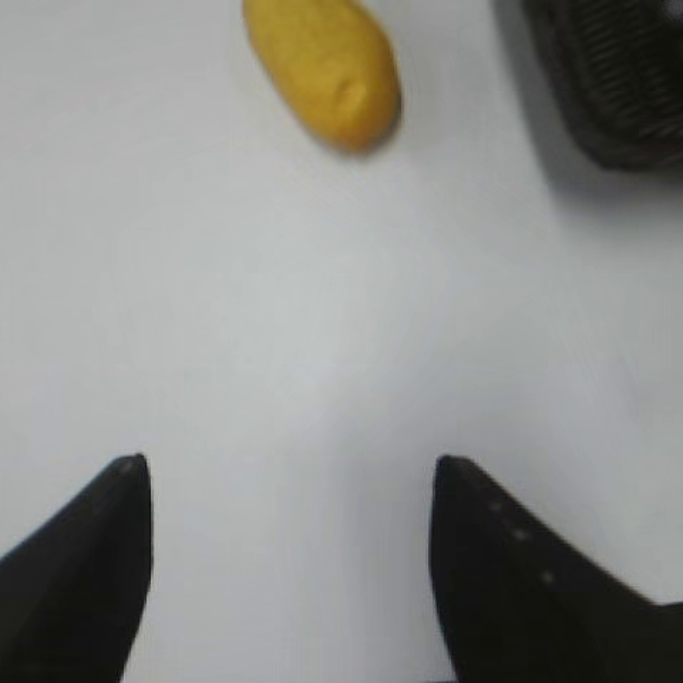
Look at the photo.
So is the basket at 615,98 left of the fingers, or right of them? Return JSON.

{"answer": "right"}

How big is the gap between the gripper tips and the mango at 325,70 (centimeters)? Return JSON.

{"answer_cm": 26.2}

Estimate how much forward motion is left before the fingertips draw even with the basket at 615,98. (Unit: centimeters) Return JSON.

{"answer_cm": 21.7}

